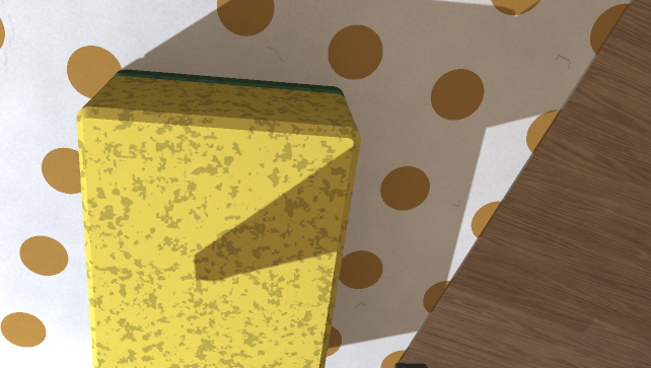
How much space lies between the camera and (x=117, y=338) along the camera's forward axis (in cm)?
14.7

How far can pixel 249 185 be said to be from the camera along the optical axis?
13.0 cm

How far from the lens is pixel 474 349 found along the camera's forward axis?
1.25 m

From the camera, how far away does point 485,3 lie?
152mm

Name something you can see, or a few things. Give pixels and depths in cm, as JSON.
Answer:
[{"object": "sponge", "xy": [213, 237], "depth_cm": 13.5}]

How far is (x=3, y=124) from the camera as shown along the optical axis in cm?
15.4

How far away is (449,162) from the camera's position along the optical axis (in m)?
0.17

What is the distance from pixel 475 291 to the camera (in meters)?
1.18

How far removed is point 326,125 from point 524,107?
7.1cm

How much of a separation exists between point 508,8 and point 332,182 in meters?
0.07

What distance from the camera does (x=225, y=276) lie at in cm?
14.1

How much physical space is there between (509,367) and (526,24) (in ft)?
4.16

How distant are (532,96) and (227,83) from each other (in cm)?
8.9

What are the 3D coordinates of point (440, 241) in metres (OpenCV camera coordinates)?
(0.038, 0.019, 0.185)

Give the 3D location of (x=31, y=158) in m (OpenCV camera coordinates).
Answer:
(-0.088, -0.008, 0.160)
